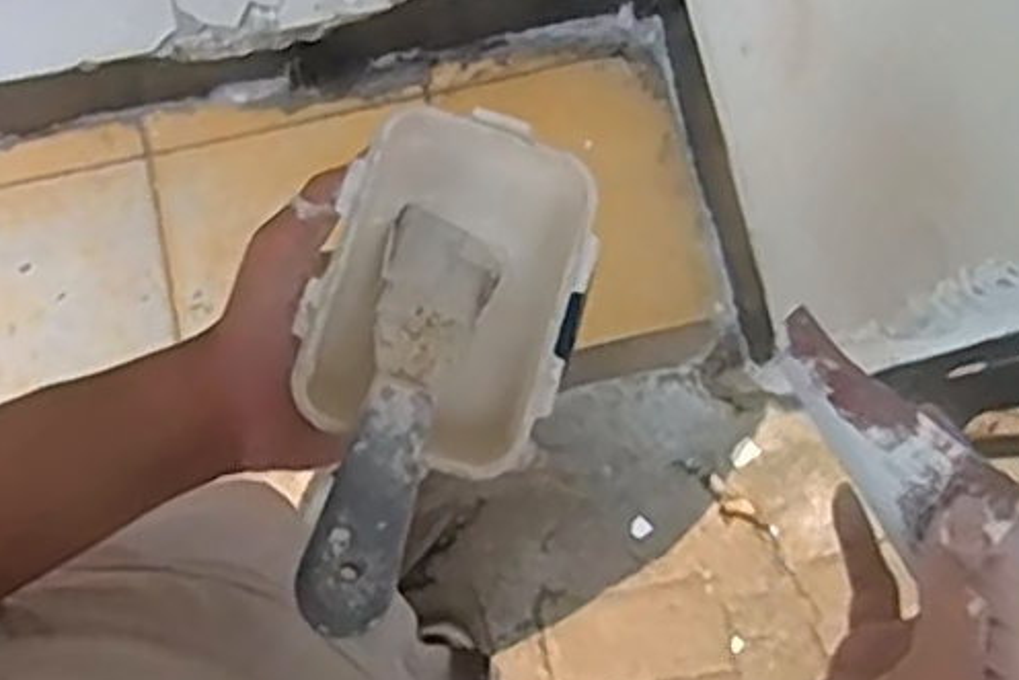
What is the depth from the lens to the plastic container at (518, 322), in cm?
50.6
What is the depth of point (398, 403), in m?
0.466
